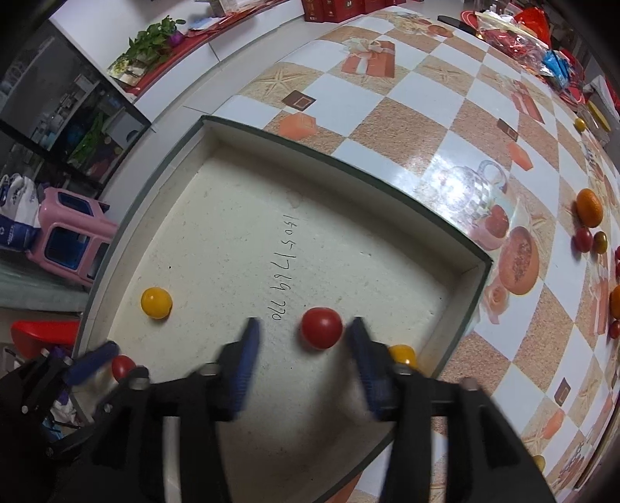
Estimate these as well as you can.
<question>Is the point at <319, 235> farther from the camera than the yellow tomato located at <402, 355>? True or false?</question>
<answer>true</answer>
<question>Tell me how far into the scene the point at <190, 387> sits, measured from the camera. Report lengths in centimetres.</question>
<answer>Roughly 6.4 cm.</answer>
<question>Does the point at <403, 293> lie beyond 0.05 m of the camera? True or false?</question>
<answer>true</answer>
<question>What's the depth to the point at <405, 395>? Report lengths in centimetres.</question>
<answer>Close to 6.2 cm.</answer>
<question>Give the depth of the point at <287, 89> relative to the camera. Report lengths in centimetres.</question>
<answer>Somewhere near 17.4 cm.</answer>
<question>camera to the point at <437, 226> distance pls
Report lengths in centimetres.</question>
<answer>10.4 cm.</answer>
